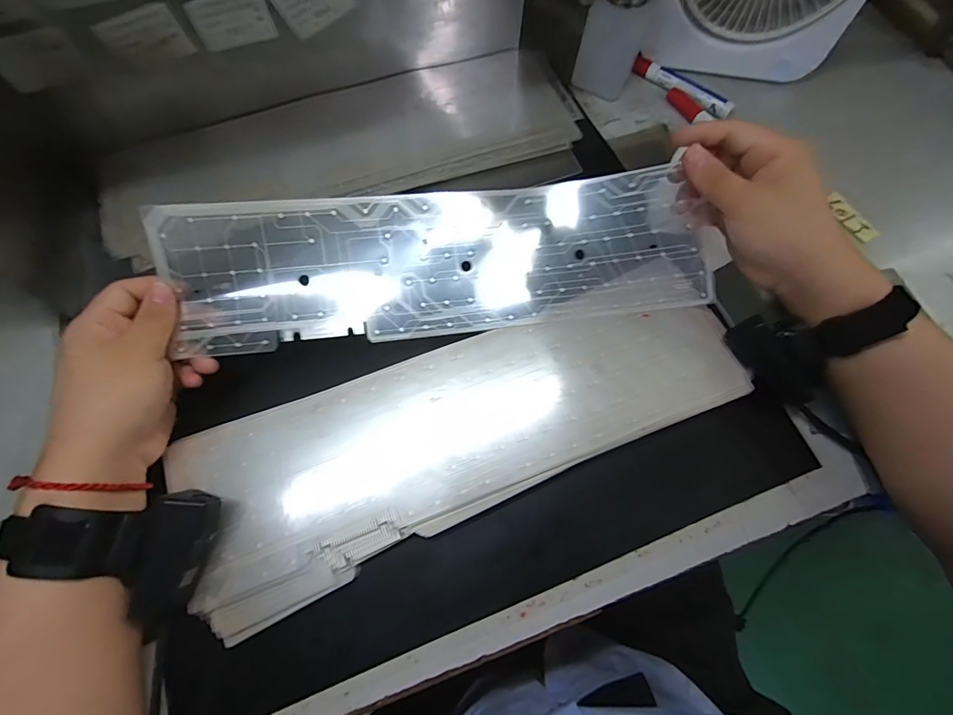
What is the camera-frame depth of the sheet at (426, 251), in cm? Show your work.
Edges: (156, 273), (699, 229)
True span parallel to the image plane ≈ 42.1 cm
Span in pixels = √((699 - 156)² + (273 - 229)²) = 545 px
Focal length ≈ 420 px
Distance = focal length × true span / span in pixels = 420 × 42.1 / 545 = 32.4 cm
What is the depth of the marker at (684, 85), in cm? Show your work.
Edges: (634, 60), (730, 113)
True span parallel to the image plane ≈ 11.6 cm
Span in pixels = √((730 - 634)² + (113 - 60)²) = 110 px
Distance = focal length × true span / span in pixels = 420 × 11.6 / 110 = 44.3 cm
